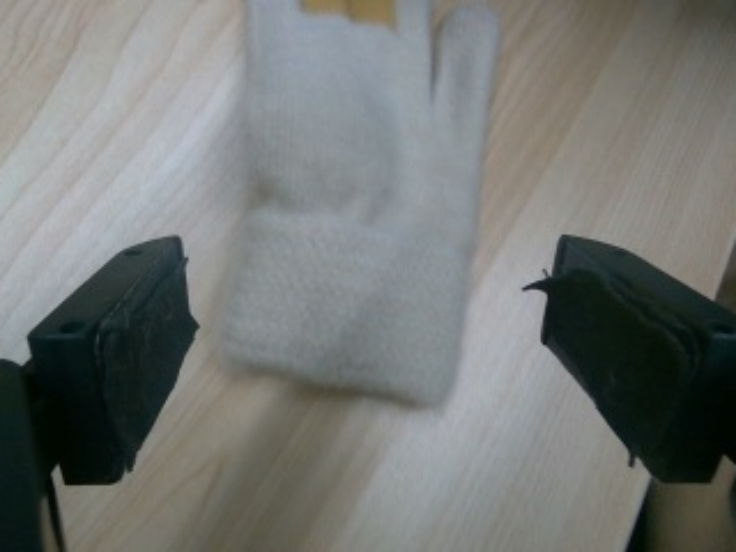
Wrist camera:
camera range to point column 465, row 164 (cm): 18.6
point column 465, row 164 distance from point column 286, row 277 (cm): 8.2
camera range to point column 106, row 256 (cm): 15.6
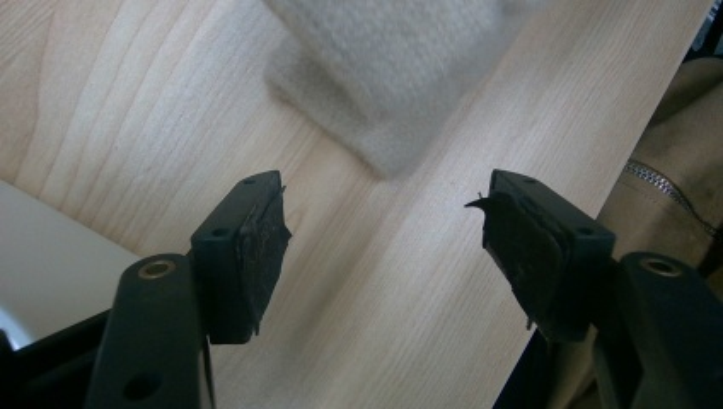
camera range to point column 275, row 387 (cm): 16.2
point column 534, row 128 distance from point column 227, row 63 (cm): 15.0
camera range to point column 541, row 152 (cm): 18.3
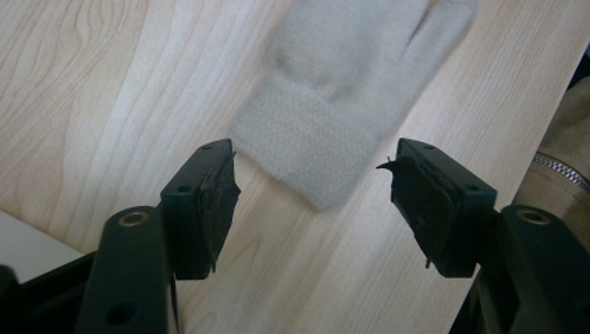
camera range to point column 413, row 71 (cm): 18.3
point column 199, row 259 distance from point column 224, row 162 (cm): 3.2
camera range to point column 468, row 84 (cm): 19.1
